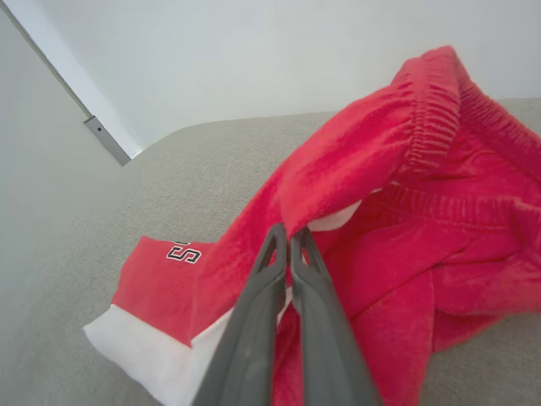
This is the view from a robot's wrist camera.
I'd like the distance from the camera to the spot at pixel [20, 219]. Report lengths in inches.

36.5 in, roughly.

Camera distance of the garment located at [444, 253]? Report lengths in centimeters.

It's roughly 13.5 cm from the lens.

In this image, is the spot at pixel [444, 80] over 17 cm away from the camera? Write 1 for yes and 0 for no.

0

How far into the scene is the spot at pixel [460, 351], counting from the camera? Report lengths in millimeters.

I'd say 116 mm.

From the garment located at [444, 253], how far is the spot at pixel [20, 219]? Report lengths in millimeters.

1182 mm or so.

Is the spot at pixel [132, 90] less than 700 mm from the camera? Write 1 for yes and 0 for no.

0

